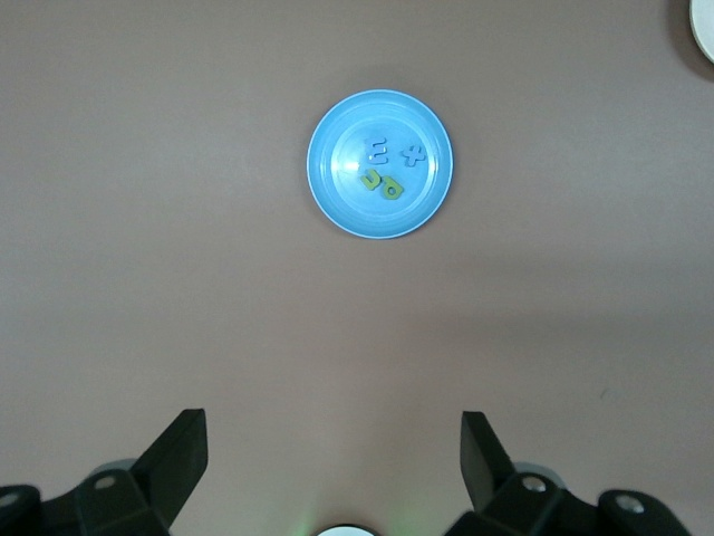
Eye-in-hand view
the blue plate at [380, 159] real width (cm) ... 19.9
